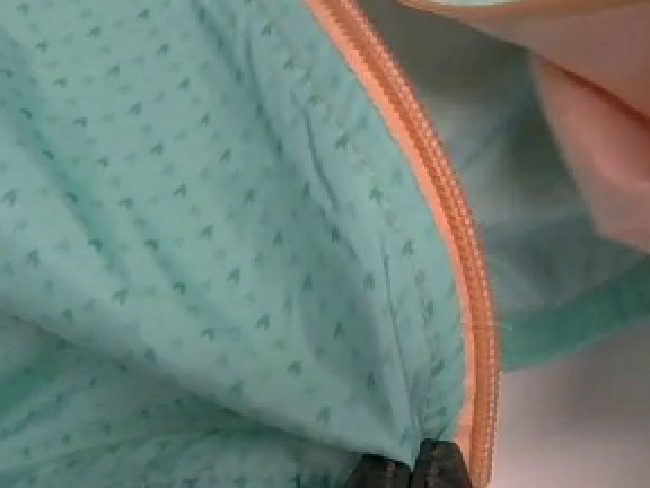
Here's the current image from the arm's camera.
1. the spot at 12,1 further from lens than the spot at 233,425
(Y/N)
Y
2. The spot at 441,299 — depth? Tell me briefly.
Roughly 0.136 m from the viewpoint.
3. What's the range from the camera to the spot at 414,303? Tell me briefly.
I'd say 0.134 m.
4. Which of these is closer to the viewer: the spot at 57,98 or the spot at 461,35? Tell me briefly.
It's the spot at 57,98.
